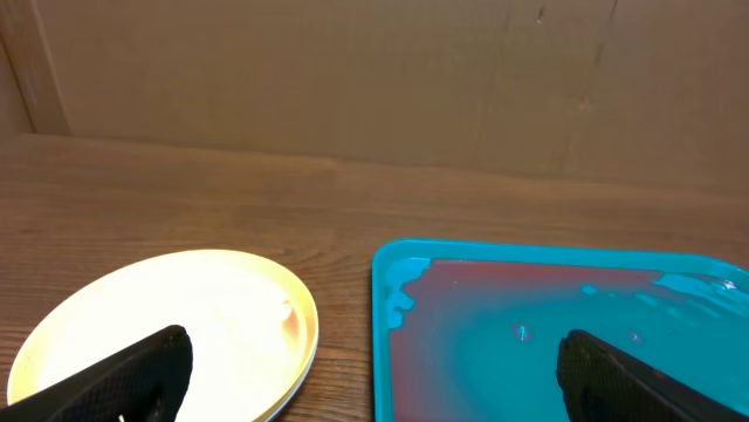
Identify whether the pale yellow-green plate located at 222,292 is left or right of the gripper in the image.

left

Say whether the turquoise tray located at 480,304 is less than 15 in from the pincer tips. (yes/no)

yes

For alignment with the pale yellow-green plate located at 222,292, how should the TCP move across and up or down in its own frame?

left by 130 mm and down by 129 mm

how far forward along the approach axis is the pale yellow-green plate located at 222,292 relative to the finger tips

187 mm

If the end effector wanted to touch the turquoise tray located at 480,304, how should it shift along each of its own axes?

right by 95 mm, down by 156 mm and forward by 205 mm

